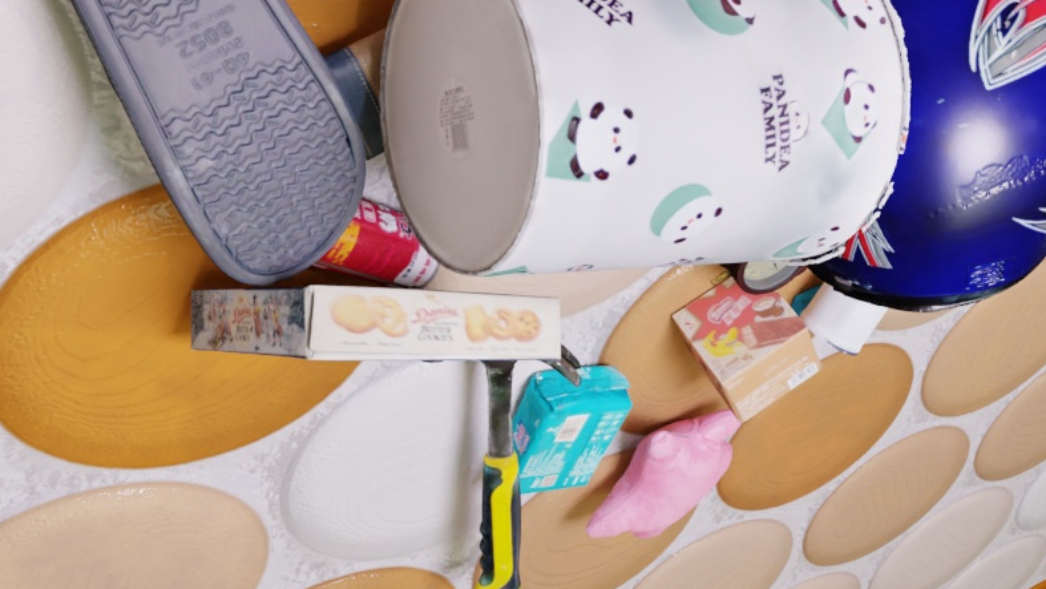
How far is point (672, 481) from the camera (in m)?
1.198
